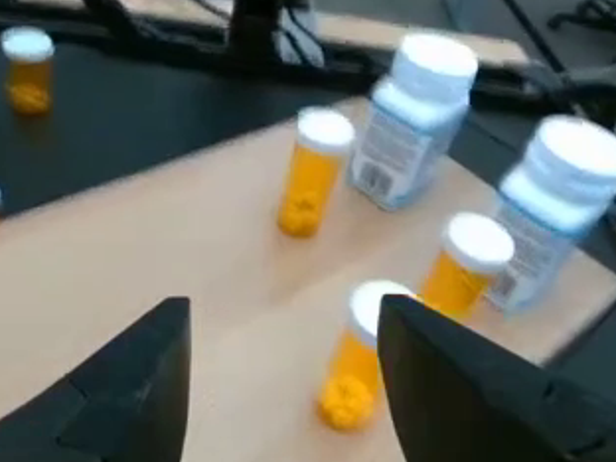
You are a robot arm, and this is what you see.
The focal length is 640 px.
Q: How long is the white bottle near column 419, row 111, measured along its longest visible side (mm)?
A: That's around 91 millimeters.
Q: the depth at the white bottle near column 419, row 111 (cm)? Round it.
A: It's roughly 31 centimeters from the lens.
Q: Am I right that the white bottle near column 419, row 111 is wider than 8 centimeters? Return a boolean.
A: false
